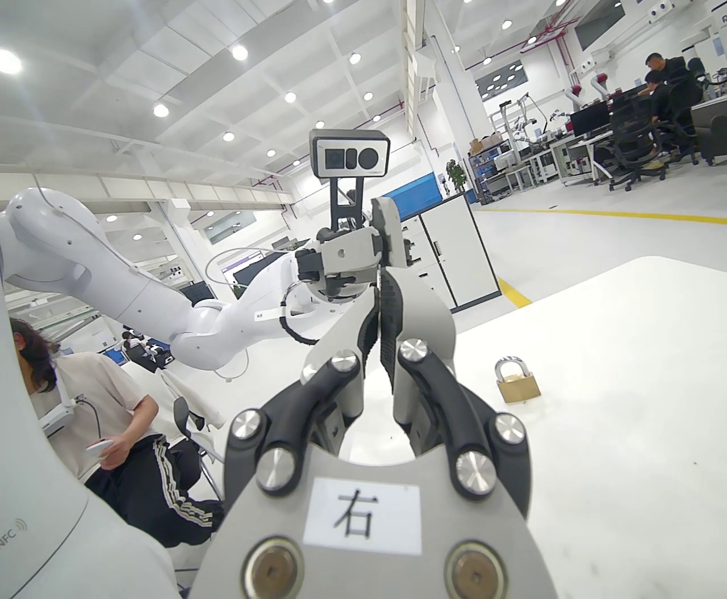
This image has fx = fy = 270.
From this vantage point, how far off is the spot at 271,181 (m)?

I'd estimate 6.726 m.

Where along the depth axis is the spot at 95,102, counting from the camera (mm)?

It's 2929 mm away.

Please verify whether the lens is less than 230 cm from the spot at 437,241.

yes

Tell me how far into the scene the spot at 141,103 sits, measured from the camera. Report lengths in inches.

The camera is 129.7 in from the spot at 141,103.

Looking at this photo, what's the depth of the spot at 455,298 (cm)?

195.6 cm or so.

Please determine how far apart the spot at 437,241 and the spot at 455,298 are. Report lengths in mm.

My estimate is 447 mm.

